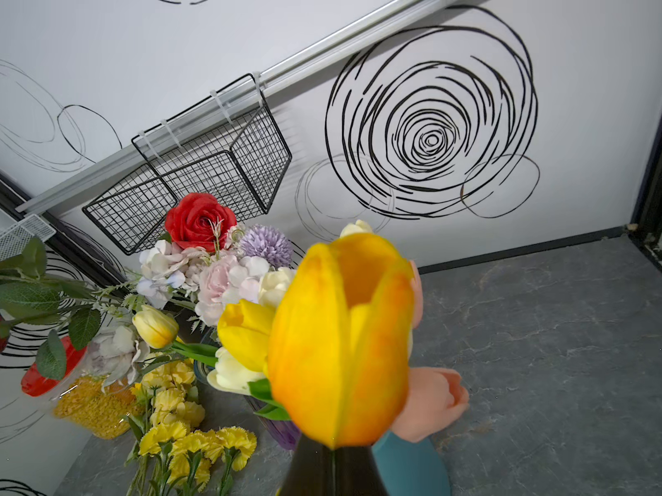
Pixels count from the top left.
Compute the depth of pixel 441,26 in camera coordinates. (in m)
The depth is 0.364 metres.
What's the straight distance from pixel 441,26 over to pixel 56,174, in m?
0.799 metres
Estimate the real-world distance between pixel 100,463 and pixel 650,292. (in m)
Somewhere around 1.009 metres.
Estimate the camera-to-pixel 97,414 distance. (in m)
Close to 0.559 metres.
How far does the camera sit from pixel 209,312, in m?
Its depth is about 0.260 metres.
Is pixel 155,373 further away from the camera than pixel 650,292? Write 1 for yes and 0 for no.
1
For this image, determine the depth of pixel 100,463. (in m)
The depth is 0.572 metres.
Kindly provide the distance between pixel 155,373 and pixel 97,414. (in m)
Just about 0.153 metres.
